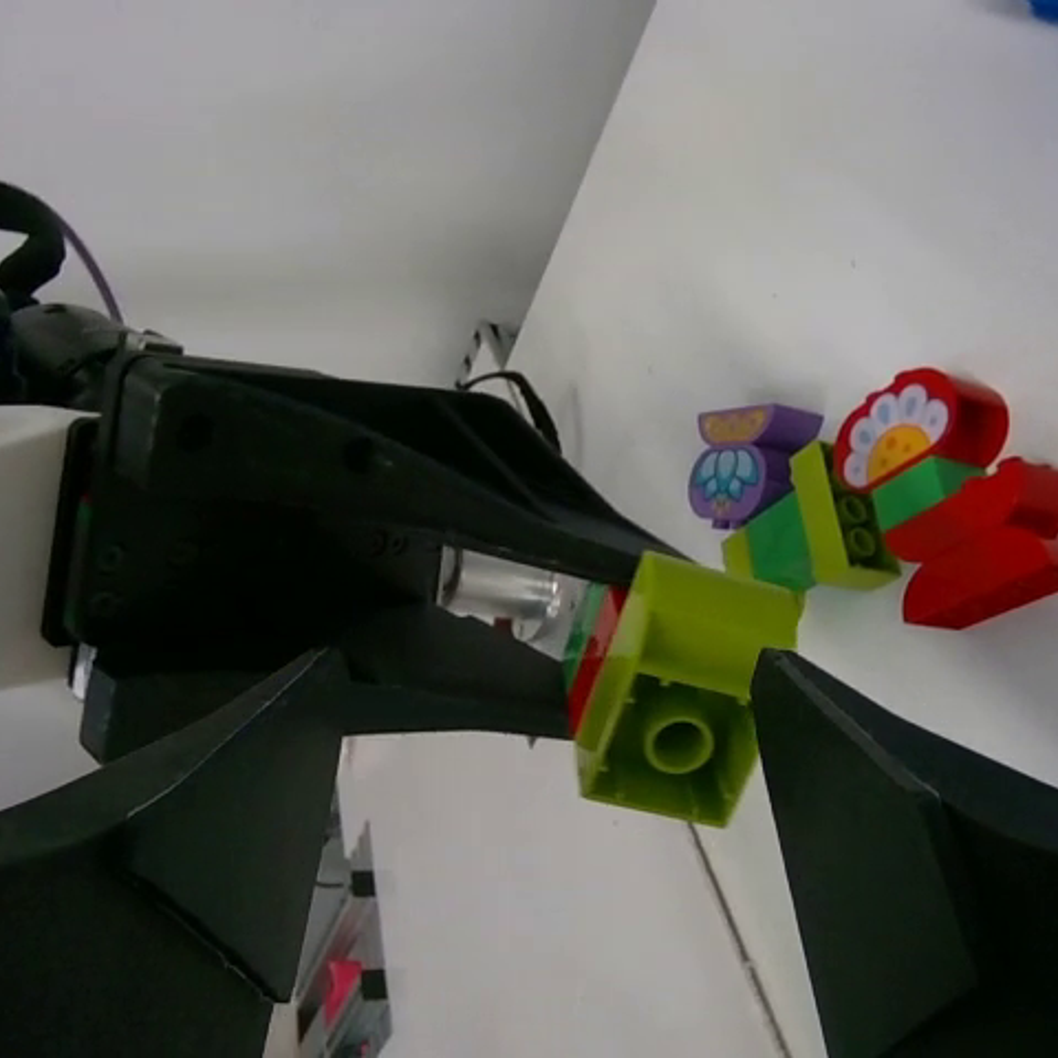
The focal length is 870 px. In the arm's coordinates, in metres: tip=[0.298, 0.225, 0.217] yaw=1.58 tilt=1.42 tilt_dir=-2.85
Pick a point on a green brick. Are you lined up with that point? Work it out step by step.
Green brick: at (935, 479)
Spot straight below the gripper: (710, 685)
Offset right in the picture ≈ -0.060 m, after correcting for the viewing angle (in raw pixels, the point is right of the landing spot)
Offset up in the picture ≈ 0.108 m
Picture right, in the arm's axes = (cos(yaw), sin(yaw)) = (cos(1.58), sin(1.58)) = (-0.009, 1.000)
Picture up, in the arm's axes = (-sin(yaw), cos(yaw)) = (-1.000, -0.009)
Move = offset right × picture right + offset up × picture up = -0.060 × (-0.009, 1.000) + 0.108 × (-1.000, -0.009) = (-0.107, -0.061) m
Target = tip + move = (0.298, 0.225) + (-0.107, -0.061) = (0.191, 0.164) m
Distance to move = √((-0.107)² + (-0.061)²) = 0.123 m
Lined up (within 0.02 m)? 0.123 ≥ 0.02, so no
